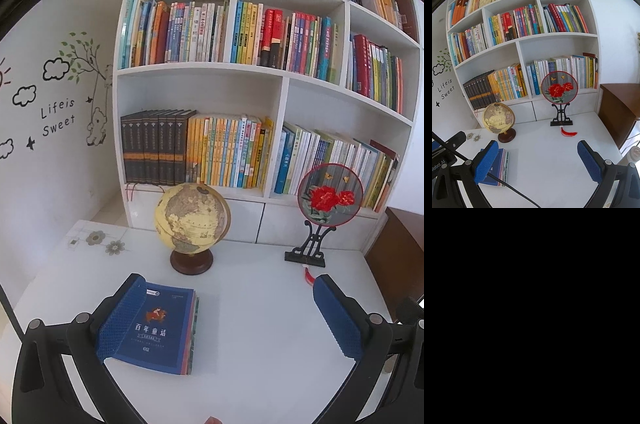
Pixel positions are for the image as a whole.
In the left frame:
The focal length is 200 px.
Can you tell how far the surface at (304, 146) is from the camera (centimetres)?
55.3 cm, roughly.
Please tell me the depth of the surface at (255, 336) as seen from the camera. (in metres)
Looks like 0.421 m.
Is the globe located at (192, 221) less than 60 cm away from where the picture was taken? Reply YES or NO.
YES
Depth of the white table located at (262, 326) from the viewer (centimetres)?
Maybe 44.6 cm.
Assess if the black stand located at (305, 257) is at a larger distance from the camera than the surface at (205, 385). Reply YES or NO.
YES
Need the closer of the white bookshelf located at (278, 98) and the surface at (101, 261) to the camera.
The white bookshelf located at (278, 98) is closest.
